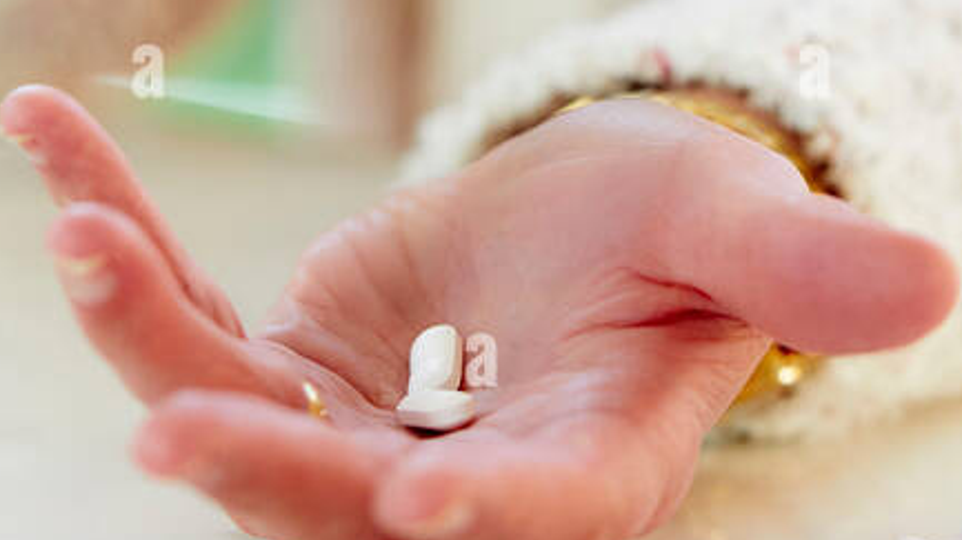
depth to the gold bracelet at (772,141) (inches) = 28.1
